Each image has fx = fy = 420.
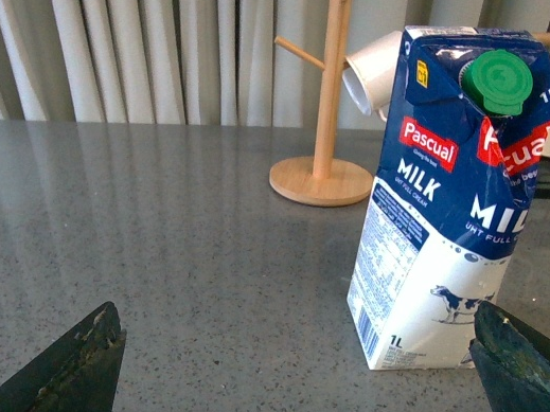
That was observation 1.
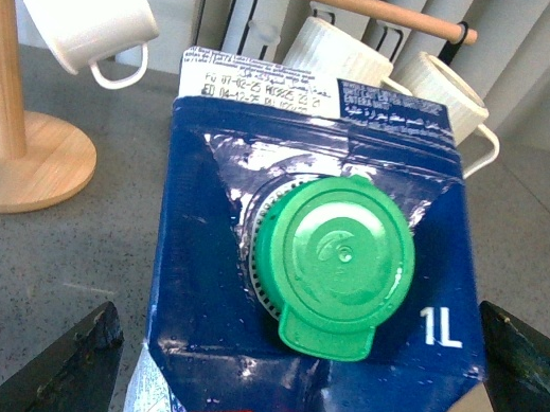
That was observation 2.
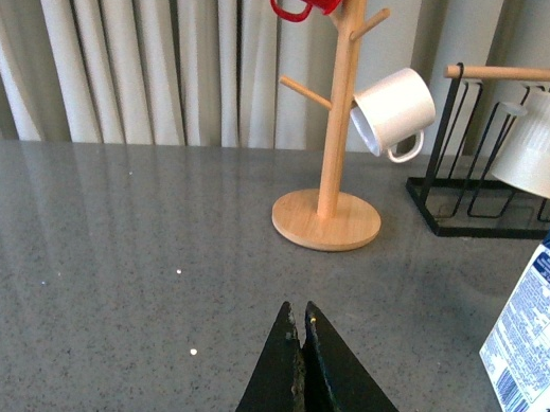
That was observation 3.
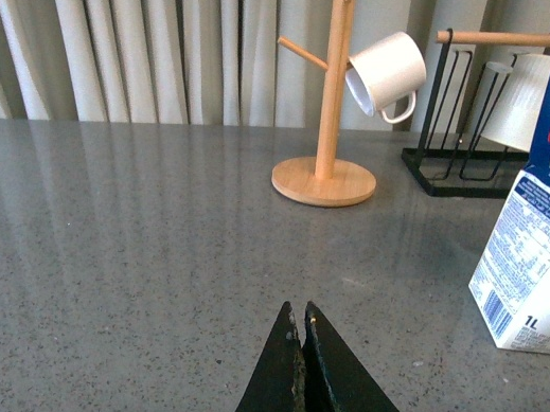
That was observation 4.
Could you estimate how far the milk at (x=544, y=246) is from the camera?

That's 0.274 m.

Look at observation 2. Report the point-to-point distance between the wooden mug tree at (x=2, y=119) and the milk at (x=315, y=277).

About 0.312 m, straight-line.

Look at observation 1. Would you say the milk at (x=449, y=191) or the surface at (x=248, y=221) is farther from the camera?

Farther: the surface at (x=248, y=221)

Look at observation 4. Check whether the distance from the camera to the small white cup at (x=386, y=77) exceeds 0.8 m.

Nope.

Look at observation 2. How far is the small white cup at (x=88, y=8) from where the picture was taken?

About 0.250 m.

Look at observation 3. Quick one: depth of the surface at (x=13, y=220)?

Approximately 0.472 m.

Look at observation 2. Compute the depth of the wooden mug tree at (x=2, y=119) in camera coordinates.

0.296 m or so.

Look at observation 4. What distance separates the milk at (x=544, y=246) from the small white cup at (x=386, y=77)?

~0.244 m

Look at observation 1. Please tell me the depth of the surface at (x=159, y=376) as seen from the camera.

It's 0.262 m away.

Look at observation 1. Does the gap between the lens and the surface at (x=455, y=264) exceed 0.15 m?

Yep.

